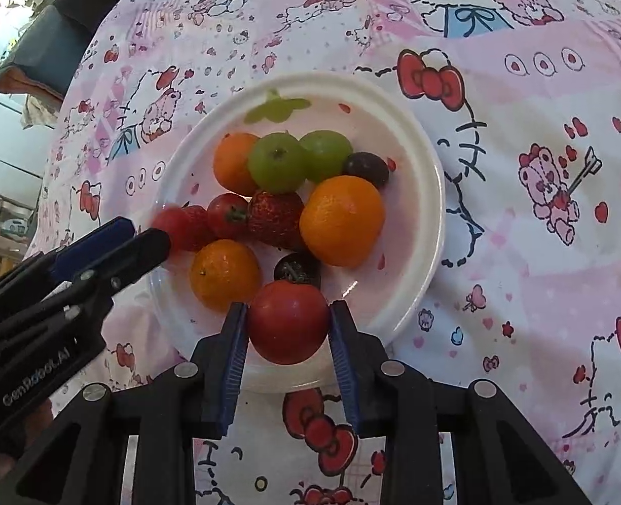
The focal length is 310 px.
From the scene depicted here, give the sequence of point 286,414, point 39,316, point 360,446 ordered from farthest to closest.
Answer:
point 286,414, point 360,446, point 39,316

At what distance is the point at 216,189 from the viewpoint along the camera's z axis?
21.9cm

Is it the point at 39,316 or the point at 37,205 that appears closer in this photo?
the point at 39,316

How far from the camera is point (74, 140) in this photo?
297 millimetres

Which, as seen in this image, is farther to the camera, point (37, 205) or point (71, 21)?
point (37, 205)

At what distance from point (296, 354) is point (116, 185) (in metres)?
0.253

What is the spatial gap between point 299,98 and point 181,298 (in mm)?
158

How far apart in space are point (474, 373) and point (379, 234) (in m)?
0.088

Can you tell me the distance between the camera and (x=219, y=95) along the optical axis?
0.748 ft

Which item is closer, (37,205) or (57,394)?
(57,394)

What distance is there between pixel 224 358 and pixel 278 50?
23.2 centimetres

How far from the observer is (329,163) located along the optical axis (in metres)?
0.164

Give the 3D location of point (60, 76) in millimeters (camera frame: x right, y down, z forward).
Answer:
(-417, -292, 334)

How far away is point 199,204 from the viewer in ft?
0.724

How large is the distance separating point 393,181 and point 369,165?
0.67 inches

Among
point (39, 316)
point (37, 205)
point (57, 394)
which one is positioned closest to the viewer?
point (39, 316)

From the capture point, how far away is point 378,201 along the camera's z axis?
14.5cm

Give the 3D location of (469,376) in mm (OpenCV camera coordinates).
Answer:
(77, 60, 128)

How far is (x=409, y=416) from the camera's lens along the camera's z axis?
6.1 centimetres

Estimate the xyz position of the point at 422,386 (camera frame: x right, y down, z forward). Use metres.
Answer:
(0.028, 0.034, 0.070)

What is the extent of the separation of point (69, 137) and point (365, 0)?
0.390m

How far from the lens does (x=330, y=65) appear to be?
0.613 ft

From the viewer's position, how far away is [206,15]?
28.1 cm
